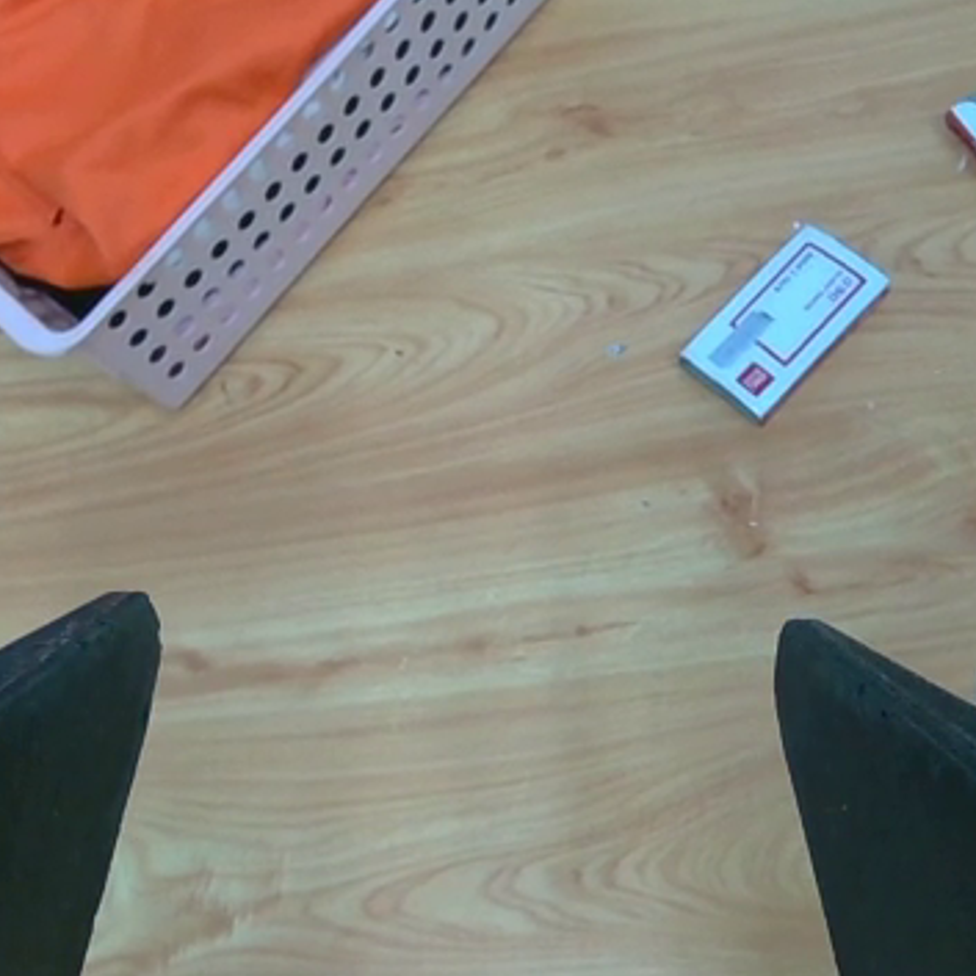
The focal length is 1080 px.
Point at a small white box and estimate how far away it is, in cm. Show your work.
Pixel: (814, 288)
Edge pixels: (720, 387), (850, 252)
Apparent span = sqrt((850 - 720)^2 + (387 - 252)^2) = 187 px
Real span: about 6.8 cm
Distance from the camera = focal length * real span / apparent span = 1080 * 6.8 / 187 = 39.3 cm
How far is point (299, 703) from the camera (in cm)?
39.8
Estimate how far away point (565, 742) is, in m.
0.37
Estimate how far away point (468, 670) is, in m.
0.39
